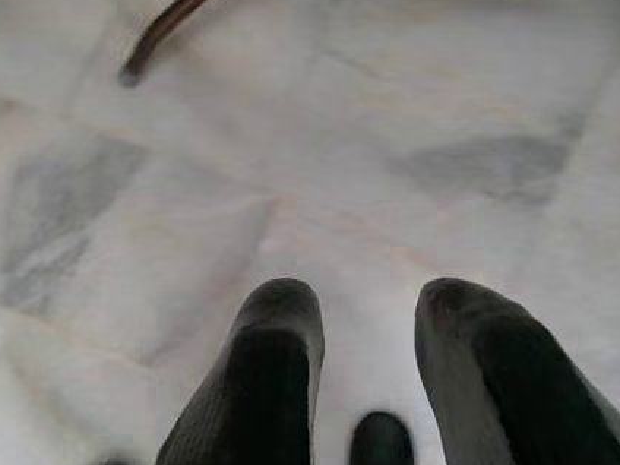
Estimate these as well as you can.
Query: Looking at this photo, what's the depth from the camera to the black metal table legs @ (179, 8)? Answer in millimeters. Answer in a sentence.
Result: The black metal table legs @ (179, 8) has a depth from the camera of 688 millimeters.
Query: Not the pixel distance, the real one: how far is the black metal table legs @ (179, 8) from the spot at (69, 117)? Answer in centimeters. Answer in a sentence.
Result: From the black metal table legs @ (179, 8) to the spot at (69, 117) it is 23.2 centimeters.
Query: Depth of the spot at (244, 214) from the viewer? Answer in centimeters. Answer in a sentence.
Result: The spot at (244, 214) sits 70.7 centimeters from the camera.
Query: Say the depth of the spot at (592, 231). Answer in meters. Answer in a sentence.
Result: In this image, the depth of the spot at (592, 231) is roughly 0.649 meters.
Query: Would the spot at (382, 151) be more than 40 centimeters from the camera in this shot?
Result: yes
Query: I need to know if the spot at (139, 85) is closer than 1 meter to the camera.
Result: yes
